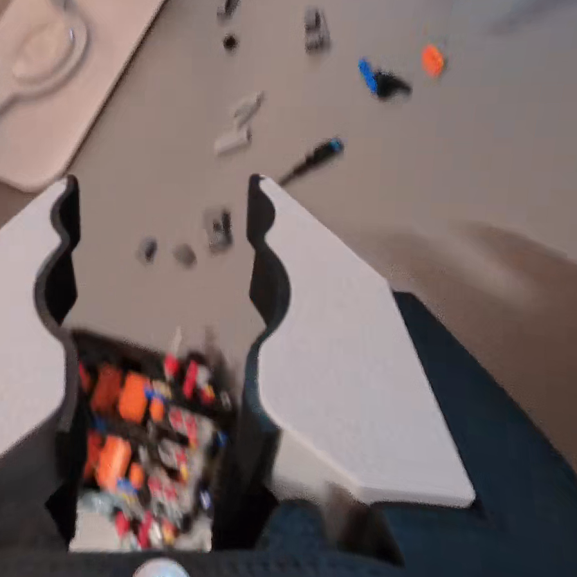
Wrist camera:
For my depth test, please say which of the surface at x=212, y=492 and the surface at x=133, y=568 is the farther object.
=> The surface at x=212, y=492.
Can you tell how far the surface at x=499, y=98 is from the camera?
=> 0.314 meters.
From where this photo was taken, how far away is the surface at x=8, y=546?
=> 0.054 meters.
